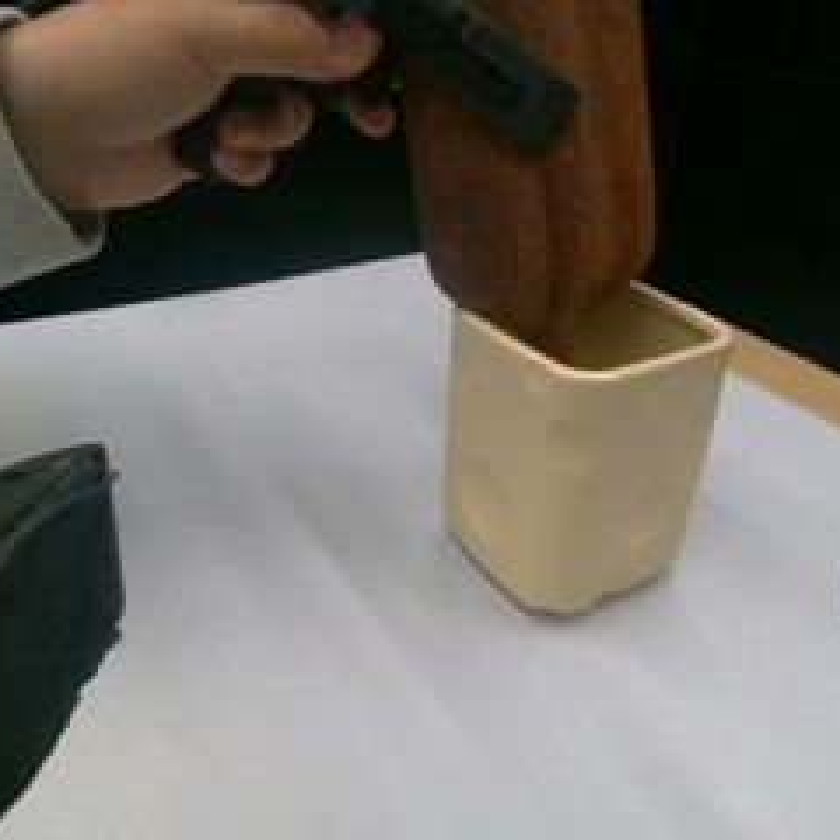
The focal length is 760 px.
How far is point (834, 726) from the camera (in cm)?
25.8
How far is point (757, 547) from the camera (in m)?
0.338
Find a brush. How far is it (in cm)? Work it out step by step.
Position in the image: (533, 194)
Endpoints: (416, 187), (653, 170)
Size in the image = √((653 - 416)² + (187 - 170)²) = 238 px
Physical size ≈ 8.5 cm
Distance = focal length × physical size / size in the image = 760 × 8.5 / 238 = 27.1 cm
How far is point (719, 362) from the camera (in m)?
0.263
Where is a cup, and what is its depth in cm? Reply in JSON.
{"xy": [579, 456], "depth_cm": 25.2}
